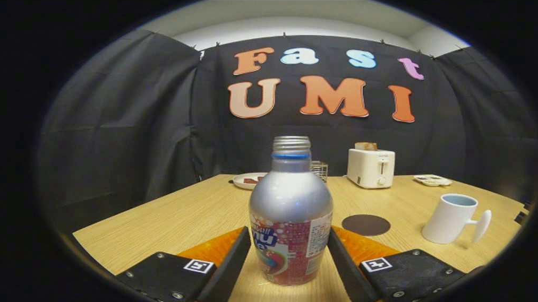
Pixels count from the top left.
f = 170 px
Suppose a sound pulse were emitted from the camera. Which would it hit sooner, the silver juice bottle seen at (290, 221) or the white toaster? The silver juice bottle
Making a collage where they overlap and the real depth order is kept, which of the silver juice bottle seen at (290, 221) or the white toaster goes in front? The silver juice bottle
Which side of the photo is the dark round coaster seen at (366, 225) not on, right or left? Left
Assuming grippers parked at each side edge of the image and the closer one picks things up, will the right gripper pick up the white toaster? Yes
